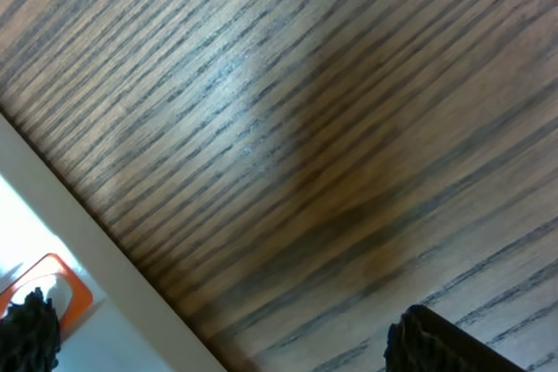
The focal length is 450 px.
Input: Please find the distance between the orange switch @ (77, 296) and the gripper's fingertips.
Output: Something like 0.039 m.
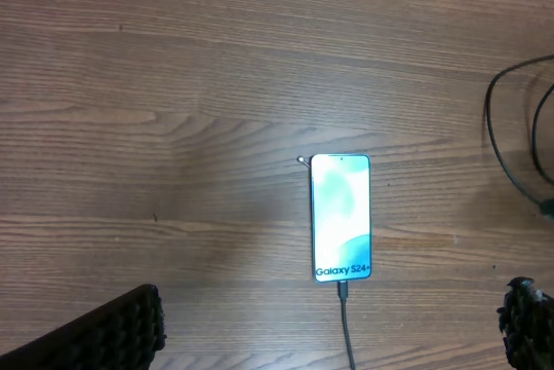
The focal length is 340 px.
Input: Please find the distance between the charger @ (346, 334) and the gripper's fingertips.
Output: Something like 0.372 m.
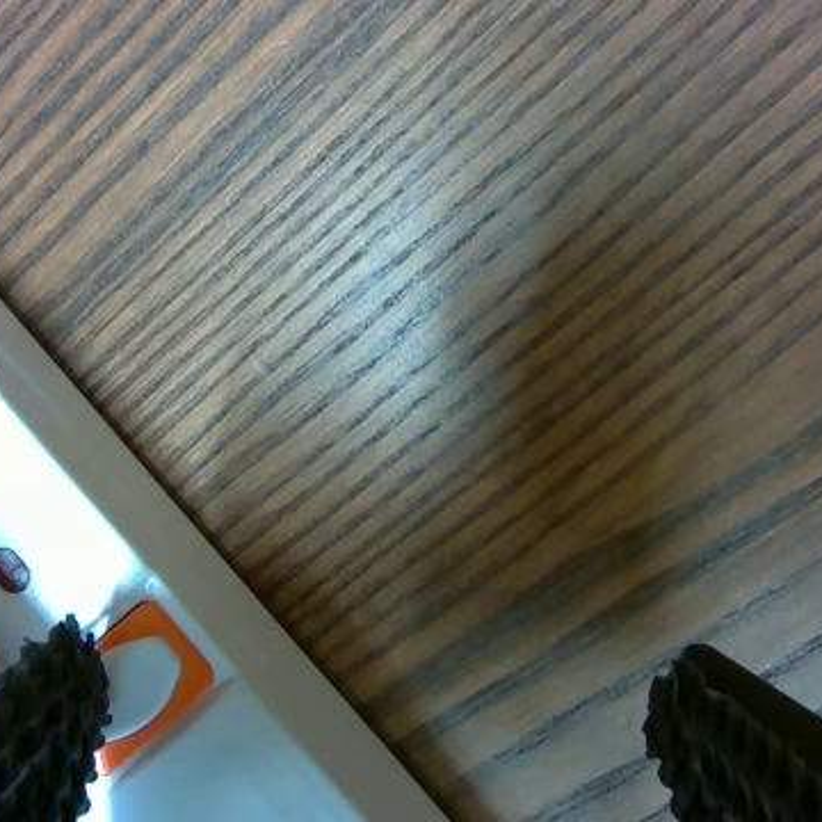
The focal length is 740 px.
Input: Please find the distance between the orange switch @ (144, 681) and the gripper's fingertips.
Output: Something like 0.039 m.
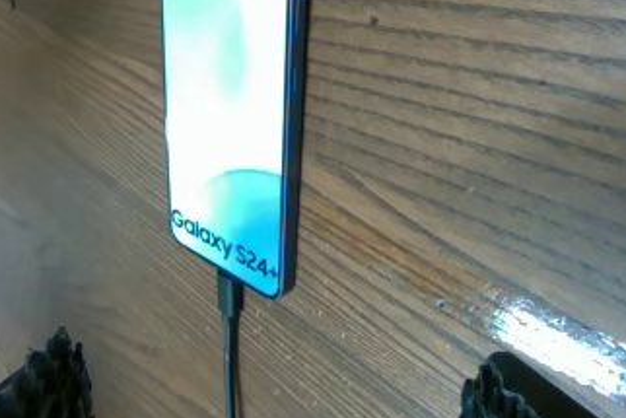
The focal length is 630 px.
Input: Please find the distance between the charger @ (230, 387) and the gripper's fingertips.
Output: Something like 0.227 m.
